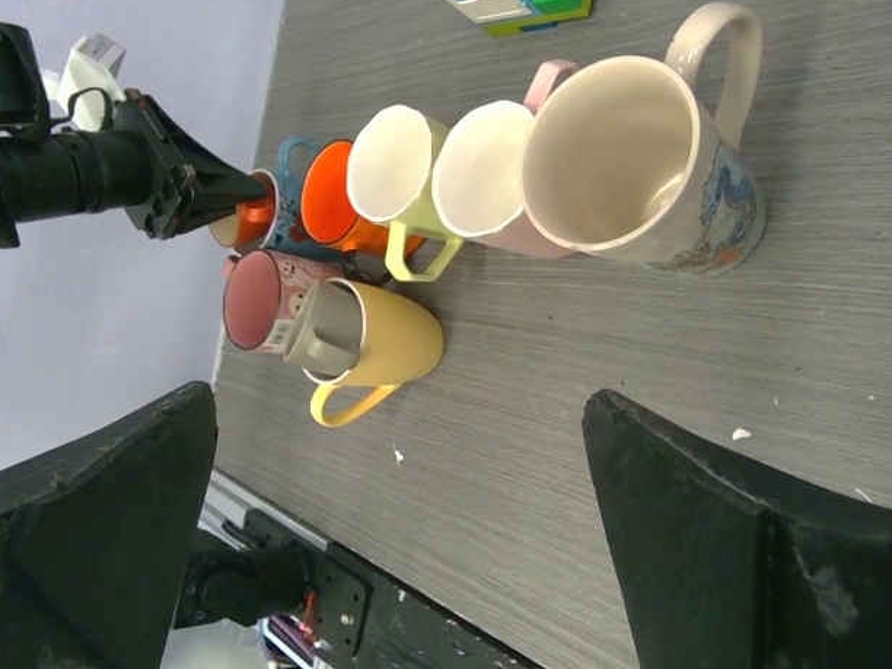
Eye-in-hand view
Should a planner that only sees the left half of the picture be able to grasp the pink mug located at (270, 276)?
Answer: Yes
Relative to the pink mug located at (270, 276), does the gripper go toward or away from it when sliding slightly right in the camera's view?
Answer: Away from
